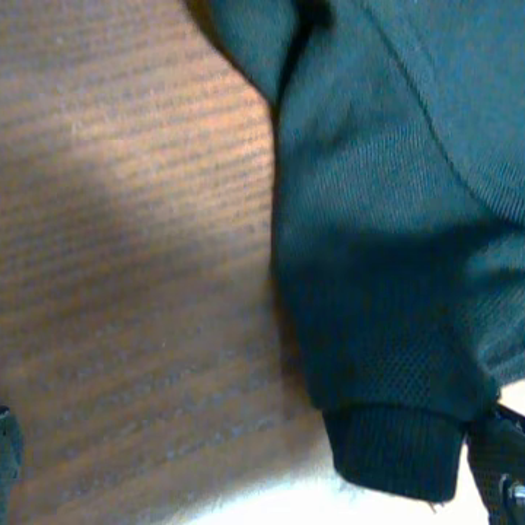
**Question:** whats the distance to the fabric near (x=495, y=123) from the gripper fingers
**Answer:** 11.1 cm.

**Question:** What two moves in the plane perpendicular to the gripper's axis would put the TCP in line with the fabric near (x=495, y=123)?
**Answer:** Right: 7.2 cm, up: 4.9 cm.

